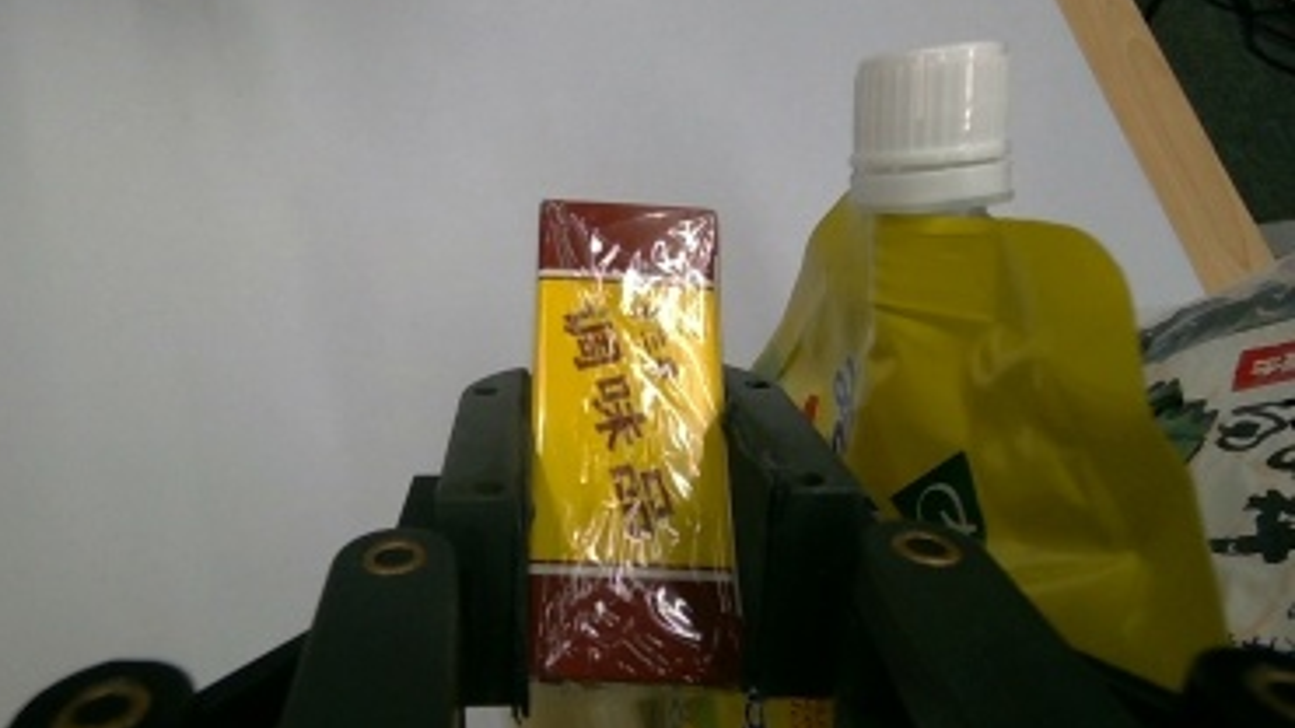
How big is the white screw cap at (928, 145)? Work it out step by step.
Real size ≈ 2.0 cm
Endpoints: (926, 51), (931, 209)
Apparent size = √((931 − 926)² + (209 − 51)²) = 158 px
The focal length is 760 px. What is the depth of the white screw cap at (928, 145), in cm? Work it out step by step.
Distance = focal length × real size ÷ apparent size = 760 × 2.0 ÷ 158 = 9.6 cm
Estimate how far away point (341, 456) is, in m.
0.269
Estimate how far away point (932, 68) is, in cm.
9.9
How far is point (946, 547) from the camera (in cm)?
7.0
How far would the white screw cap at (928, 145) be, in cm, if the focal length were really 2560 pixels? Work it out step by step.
Distance = focal length × real size ÷ apparent size = 2560 × 2.0 ÷ 158 = 32.4 cm
